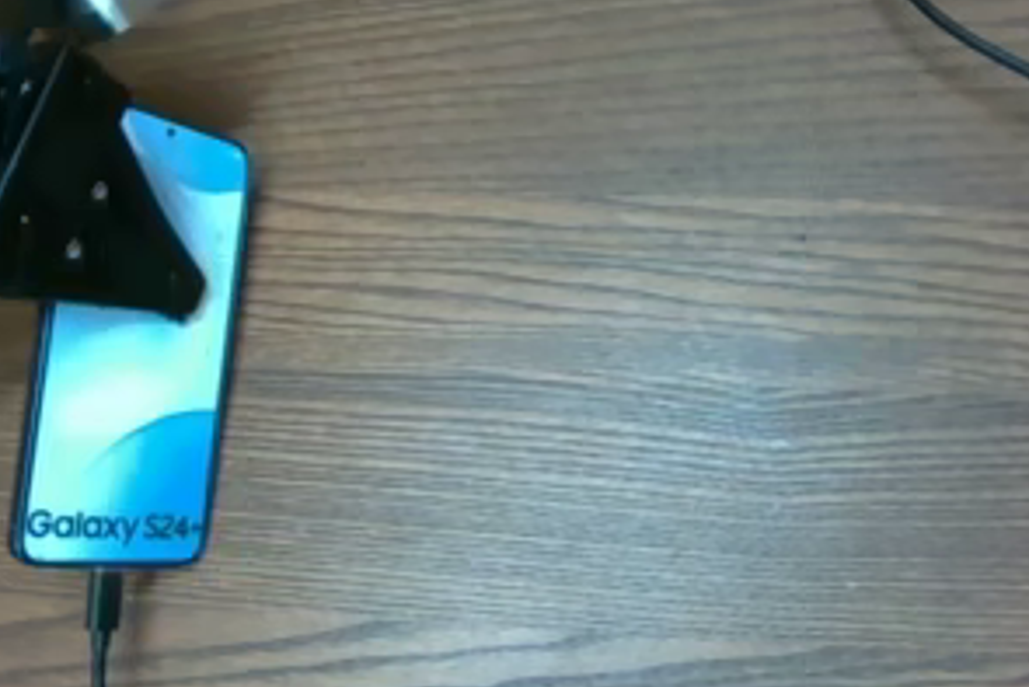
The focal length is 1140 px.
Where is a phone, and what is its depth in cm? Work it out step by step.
Location: (134, 364)
Edge pixels: (41, 332), (228, 355)
Apparent size = √((228 - 41)² + (355 - 332)²) = 188 px
Real size ≈ 6.5 cm
Depth = focal length × real size / apparent size = 1140 × 6.5 / 188 = 39.4 cm
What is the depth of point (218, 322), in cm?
41.5
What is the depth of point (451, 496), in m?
0.414
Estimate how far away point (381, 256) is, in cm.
43.9
